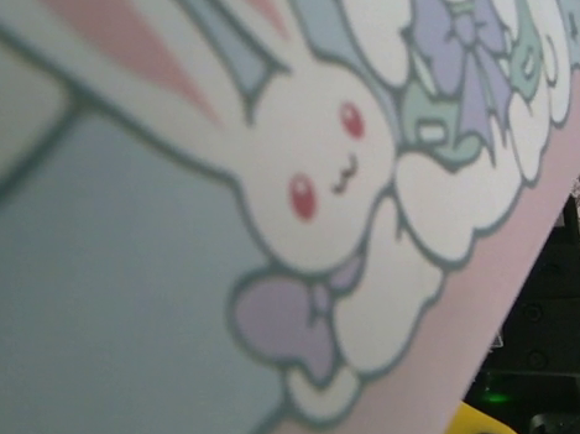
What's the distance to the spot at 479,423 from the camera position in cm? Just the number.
6.7
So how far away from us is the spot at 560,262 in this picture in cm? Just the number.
16.6
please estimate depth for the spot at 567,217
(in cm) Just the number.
17.5
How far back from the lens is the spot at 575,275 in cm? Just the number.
16.2
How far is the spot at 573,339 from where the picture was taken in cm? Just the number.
15.2
